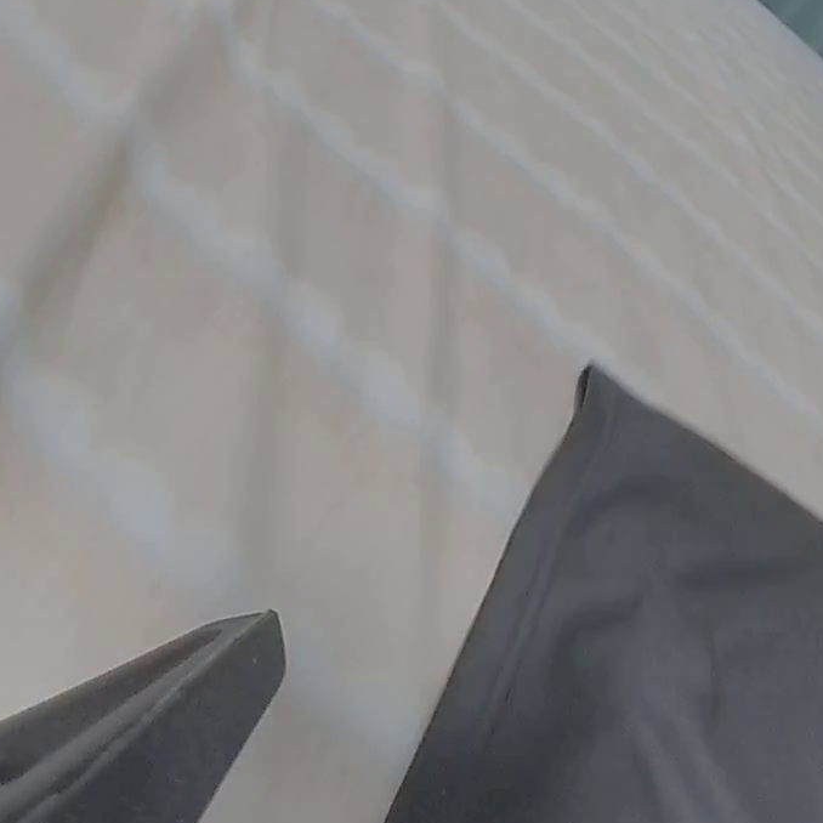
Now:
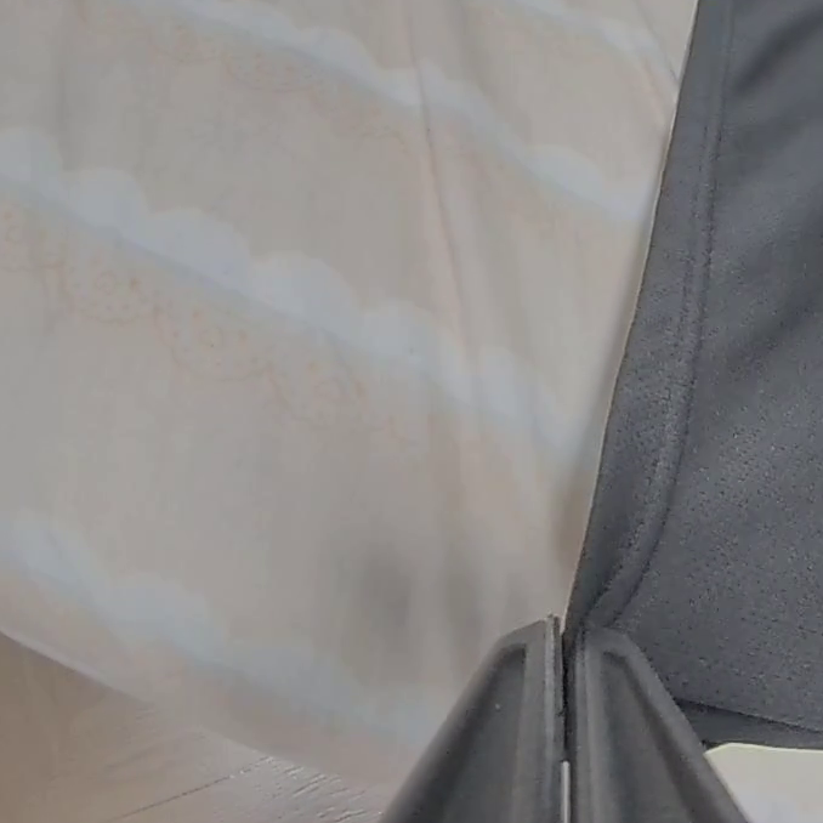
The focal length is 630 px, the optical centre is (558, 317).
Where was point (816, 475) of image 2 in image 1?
out of view
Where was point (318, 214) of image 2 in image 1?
out of view
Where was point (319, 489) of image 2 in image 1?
out of view
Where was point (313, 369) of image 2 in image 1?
out of view
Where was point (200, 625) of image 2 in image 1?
out of view
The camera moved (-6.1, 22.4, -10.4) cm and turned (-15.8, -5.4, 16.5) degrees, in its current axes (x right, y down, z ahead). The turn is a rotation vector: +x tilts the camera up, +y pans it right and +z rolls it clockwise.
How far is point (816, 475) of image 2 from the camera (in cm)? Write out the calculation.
In image 1: out of view, so can't triangulate
Depth ≈ 15.4 cm
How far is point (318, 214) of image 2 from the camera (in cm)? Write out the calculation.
In image 1: out of view, so can't triangulate
Depth ≈ 14.7 cm
